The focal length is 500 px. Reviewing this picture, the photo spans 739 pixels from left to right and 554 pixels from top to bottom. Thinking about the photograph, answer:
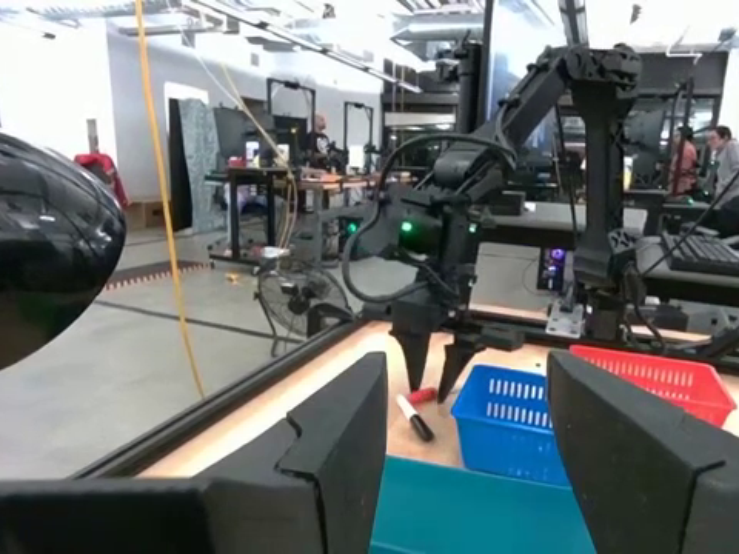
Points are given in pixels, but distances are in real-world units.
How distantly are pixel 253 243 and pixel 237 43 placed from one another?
203.2cm

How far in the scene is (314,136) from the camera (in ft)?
13.89

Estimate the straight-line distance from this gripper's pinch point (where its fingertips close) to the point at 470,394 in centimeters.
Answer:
38.9

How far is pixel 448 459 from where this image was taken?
0.44m

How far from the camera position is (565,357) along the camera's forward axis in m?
0.10

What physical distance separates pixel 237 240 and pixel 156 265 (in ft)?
2.63

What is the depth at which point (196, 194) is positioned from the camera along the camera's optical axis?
3.90m

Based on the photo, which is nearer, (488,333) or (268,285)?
(488,333)

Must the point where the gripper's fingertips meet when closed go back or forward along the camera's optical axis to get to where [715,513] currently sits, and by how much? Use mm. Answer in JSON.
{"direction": "back", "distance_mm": 57}

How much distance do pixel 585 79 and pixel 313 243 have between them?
3043 mm

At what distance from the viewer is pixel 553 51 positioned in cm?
55.3

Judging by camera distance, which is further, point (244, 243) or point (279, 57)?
point (279, 57)

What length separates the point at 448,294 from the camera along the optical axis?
500mm

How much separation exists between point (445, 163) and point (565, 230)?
2.149ft

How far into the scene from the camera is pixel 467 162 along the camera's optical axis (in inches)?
19.70

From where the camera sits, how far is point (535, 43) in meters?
1.28

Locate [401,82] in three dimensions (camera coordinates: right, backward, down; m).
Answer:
(0.297, -4.572, -1.786)

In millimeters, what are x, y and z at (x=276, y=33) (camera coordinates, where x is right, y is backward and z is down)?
(-796, -4410, -2114)

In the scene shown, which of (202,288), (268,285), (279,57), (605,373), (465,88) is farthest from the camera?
(279,57)

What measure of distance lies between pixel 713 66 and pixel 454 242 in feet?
15.42

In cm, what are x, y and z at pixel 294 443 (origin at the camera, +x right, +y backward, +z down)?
(-1.0, -6.8, 2.2)

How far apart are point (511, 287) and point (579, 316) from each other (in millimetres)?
2408

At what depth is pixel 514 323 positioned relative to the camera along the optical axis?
773 mm

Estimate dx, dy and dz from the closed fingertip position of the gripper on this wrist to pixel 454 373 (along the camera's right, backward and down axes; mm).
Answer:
(74, -431, 85)

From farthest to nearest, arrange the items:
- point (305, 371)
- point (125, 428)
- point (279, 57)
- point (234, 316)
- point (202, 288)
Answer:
point (279, 57)
point (202, 288)
point (234, 316)
point (125, 428)
point (305, 371)

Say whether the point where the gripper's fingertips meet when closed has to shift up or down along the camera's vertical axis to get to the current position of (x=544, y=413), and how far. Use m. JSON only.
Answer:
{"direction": "down", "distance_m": 0.120}

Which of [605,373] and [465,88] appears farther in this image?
[465,88]
